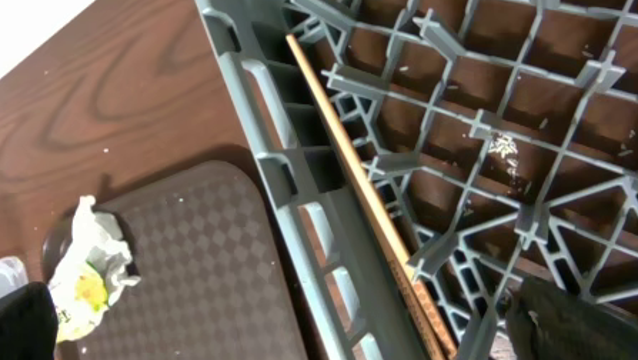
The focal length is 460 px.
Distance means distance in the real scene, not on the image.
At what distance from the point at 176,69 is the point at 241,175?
121 millimetres

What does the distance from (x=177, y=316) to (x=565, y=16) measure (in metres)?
0.378

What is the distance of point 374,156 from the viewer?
0.321 metres

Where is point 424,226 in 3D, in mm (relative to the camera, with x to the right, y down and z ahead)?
(68, 30, 315)

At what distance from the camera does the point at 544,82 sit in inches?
10.95

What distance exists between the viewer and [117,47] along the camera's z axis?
439mm

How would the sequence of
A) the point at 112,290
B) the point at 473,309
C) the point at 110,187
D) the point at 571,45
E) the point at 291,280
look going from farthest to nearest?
1. the point at 110,187
2. the point at 112,290
3. the point at 291,280
4. the point at 473,309
5. the point at 571,45

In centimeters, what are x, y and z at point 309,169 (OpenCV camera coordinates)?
(-0.7, -0.7, 28.7)

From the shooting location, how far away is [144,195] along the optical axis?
427 mm

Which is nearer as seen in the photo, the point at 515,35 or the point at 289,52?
the point at 515,35

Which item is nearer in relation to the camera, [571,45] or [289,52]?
[571,45]

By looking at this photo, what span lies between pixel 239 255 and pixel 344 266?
139mm

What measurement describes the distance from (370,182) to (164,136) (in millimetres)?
213

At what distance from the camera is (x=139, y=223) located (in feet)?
1.430

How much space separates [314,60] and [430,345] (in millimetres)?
207

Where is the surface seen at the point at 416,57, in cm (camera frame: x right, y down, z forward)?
(6.4, -8.1, 31.0)

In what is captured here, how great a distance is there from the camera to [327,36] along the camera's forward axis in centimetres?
32.4

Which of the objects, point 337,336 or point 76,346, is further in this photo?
point 76,346

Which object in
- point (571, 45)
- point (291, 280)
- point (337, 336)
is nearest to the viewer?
point (337, 336)

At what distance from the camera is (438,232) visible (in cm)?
31.1

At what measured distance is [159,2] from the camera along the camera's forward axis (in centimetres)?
41.2

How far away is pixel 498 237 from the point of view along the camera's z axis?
291mm

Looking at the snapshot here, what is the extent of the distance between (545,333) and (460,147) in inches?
8.78
